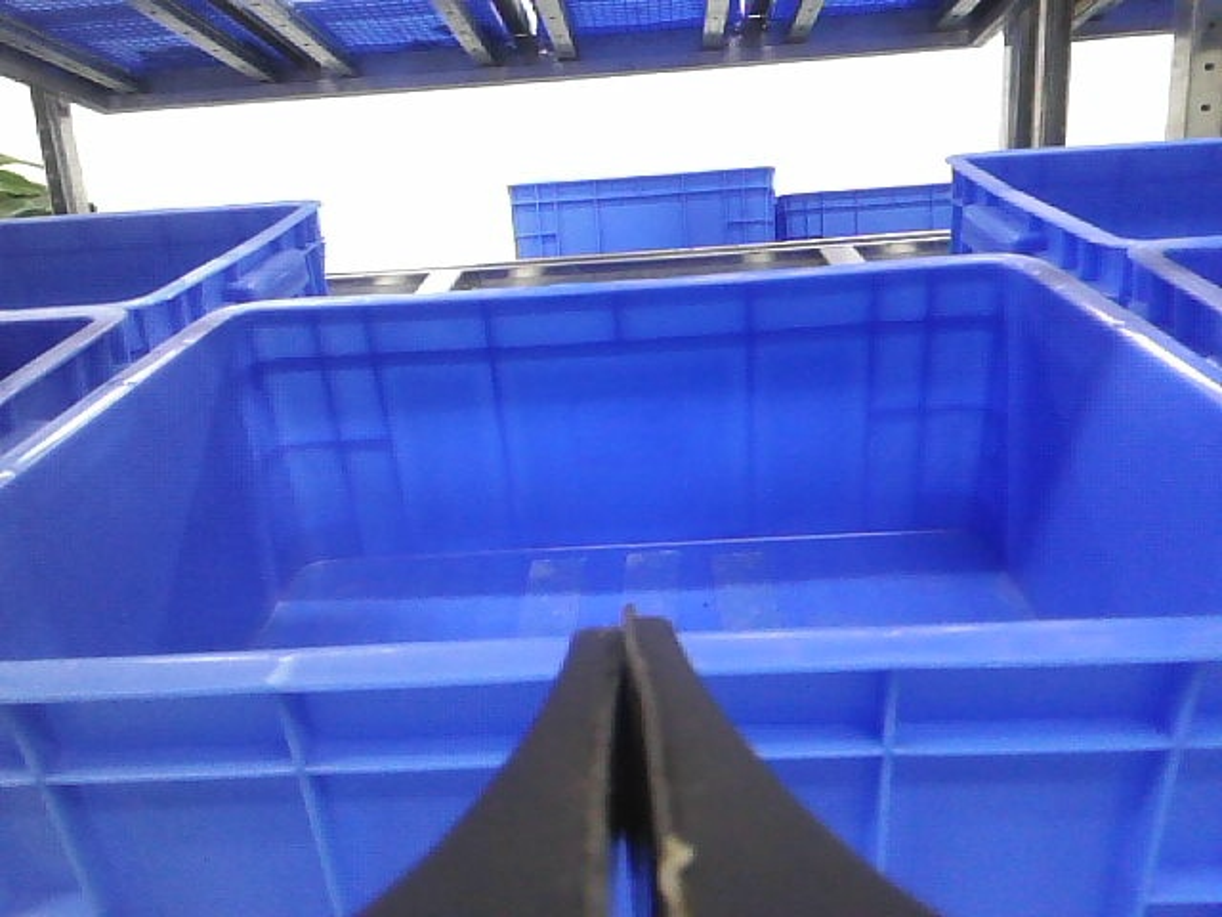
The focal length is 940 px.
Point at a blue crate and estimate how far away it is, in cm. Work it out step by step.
Location: (694, 209)
Edge pixels: (514, 222), (773, 204)
Apparent span = √((773 - 514)² + (222 - 204)²) = 260 px
Real span ≈ 41.7 cm
Distance from the camera = focal length · real span / apparent span = 940 · 41.7 / 260 = 150.8 cm
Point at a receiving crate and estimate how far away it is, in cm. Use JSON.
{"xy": [270, 249], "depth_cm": 69.1}
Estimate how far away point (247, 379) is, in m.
0.505
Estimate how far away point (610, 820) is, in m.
0.078
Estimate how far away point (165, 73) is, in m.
2.053
